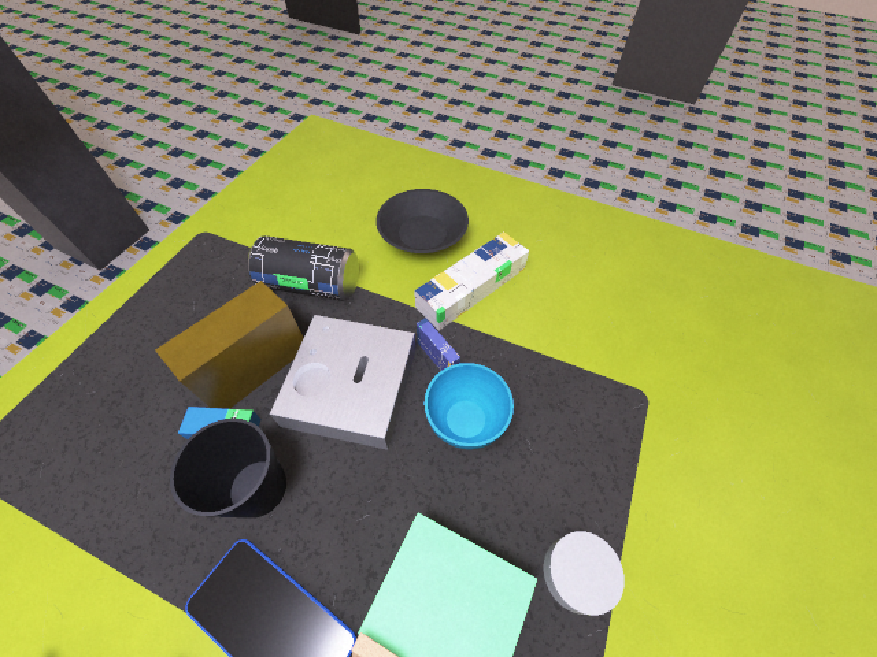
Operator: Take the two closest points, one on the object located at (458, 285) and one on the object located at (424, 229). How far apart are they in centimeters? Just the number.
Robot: 3.0
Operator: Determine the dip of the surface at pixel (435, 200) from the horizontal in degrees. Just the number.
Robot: 43
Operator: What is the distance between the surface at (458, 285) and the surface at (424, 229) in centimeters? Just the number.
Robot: 14.0
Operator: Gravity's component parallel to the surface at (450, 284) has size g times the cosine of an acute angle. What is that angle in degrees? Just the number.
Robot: 90
